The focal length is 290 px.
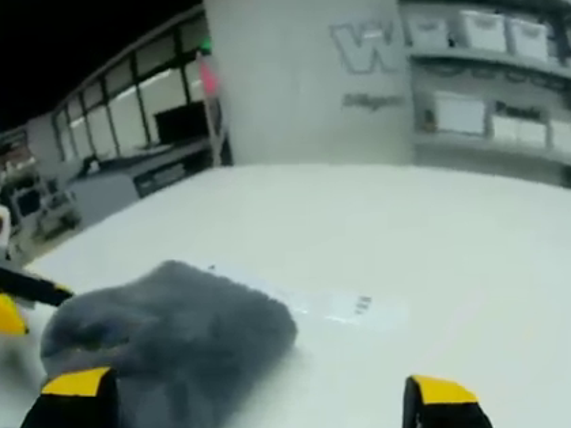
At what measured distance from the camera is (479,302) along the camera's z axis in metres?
0.240

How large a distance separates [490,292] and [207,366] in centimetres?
29.2

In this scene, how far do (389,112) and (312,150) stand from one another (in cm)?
78.7

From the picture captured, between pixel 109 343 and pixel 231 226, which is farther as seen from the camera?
pixel 231 226

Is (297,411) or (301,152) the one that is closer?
(297,411)

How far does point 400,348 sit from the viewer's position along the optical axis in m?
0.211

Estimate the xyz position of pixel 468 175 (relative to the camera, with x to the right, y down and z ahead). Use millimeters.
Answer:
(485, -113, 647)

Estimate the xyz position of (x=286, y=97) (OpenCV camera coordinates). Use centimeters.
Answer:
(2.6, -105.7, 244.6)

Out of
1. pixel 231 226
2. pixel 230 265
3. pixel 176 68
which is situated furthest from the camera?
pixel 176 68

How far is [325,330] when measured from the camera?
0.803ft

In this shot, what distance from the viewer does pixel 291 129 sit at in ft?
8.362

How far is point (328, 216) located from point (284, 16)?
2.428 metres

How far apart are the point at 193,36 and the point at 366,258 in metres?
3.803

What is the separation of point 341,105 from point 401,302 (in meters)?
2.353

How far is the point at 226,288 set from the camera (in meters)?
0.229

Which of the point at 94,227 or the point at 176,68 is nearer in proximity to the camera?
the point at 94,227

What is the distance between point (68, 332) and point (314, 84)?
100.01 inches

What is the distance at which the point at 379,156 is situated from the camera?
94.10 inches

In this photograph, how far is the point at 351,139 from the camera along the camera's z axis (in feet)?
7.975

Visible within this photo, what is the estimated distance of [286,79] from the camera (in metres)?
2.379

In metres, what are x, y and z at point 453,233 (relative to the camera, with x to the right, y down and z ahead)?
(0.256, 0.022, 0.382)

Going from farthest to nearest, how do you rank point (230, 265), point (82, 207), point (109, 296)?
1. point (82, 207)
2. point (230, 265)
3. point (109, 296)

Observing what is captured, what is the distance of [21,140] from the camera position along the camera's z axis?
3.737 metres
